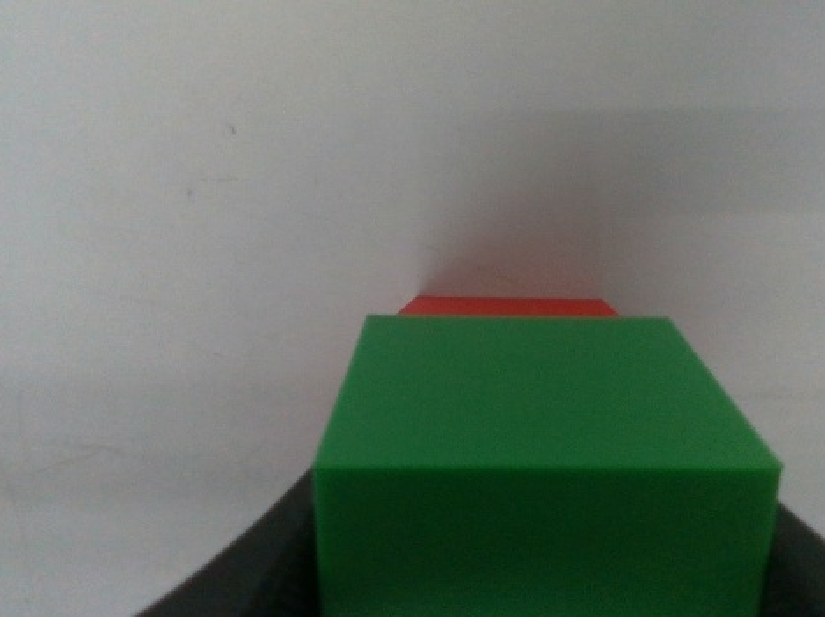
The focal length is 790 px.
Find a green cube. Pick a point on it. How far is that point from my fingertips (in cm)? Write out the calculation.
Where the fingertips would meet: at (517, 534), depth ≈ 11.9 cm
Green cube: at (546, 466), depth ≈ 8.2 cm
Ahead = object depth − fingertip depth = 8.2 − 11.9 = -3.7 cm
Right of the fingertips ≈ 0.1 cm
Down from the fingertips ≈ -1.7 cm
Straight-line distance = √(ahead² + right² + down²) = √((-3.7)² + 0.1² + (-1.7)²) = 4.1 cm
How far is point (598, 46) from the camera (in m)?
0.20
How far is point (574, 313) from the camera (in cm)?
19.7
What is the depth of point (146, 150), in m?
0.20
